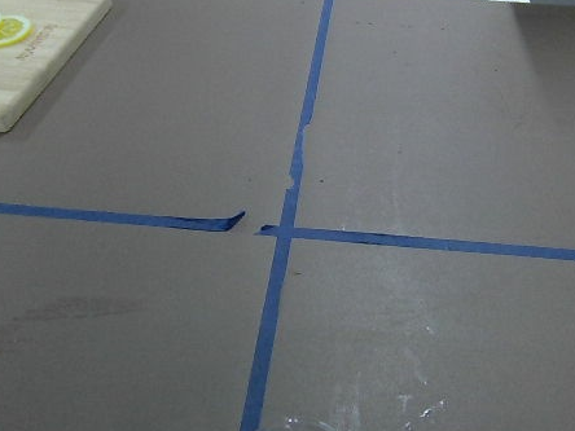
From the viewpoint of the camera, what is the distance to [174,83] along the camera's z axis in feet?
1.824

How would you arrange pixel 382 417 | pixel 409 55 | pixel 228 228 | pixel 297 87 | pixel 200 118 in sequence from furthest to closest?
pixel 409 55, pixel 297 87, pixel 200 118, pixel 228 228, pixel 382 417

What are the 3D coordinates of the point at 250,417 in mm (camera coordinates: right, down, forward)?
(-20, 107, 317)

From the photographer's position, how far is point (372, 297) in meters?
0.375

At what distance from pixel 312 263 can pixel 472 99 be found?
0.251 metres

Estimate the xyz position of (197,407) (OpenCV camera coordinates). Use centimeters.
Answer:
(-4.8, 10.3, 32.1)

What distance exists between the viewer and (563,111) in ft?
1.726

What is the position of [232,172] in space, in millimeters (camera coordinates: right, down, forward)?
(-42, -33, 464)

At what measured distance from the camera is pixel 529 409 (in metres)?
0.318

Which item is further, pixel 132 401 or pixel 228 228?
pixel 228 228

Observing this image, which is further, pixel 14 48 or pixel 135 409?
pixel 14 48

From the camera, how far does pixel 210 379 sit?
33.3 centimetres

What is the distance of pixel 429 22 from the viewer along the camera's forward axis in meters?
0.647

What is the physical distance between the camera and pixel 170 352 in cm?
34.6

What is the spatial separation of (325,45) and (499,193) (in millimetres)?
254

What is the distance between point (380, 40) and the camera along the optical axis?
2.027 ft

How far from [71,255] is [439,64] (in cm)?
38.5

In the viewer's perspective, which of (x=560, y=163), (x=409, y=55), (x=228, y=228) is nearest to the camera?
(x=228, y=228)

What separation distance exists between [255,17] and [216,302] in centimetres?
38.7

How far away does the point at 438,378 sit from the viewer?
1.090ft

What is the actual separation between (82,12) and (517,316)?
50.7cm

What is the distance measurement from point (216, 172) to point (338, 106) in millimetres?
136

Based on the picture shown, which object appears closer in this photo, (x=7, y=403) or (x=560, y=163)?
(x=7, y=403)
